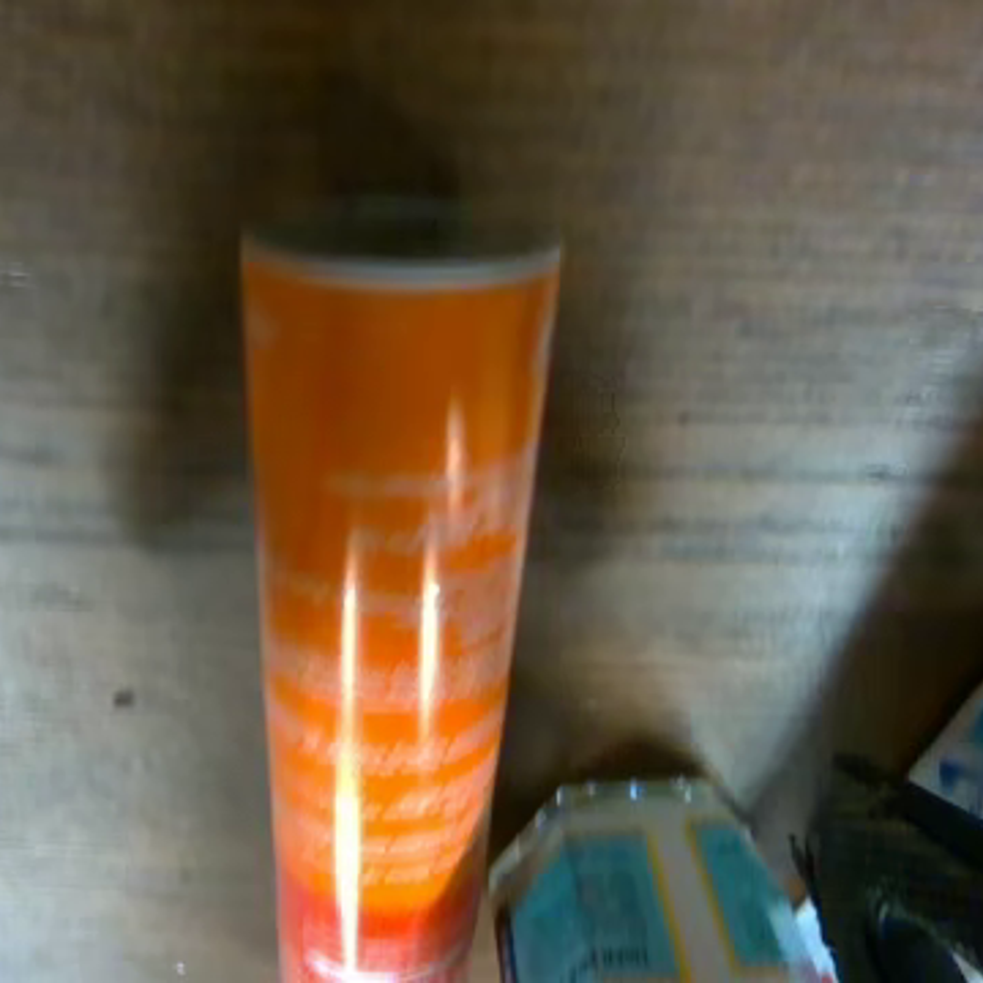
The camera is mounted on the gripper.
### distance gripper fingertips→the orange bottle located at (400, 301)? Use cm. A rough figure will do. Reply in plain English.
6 cm.

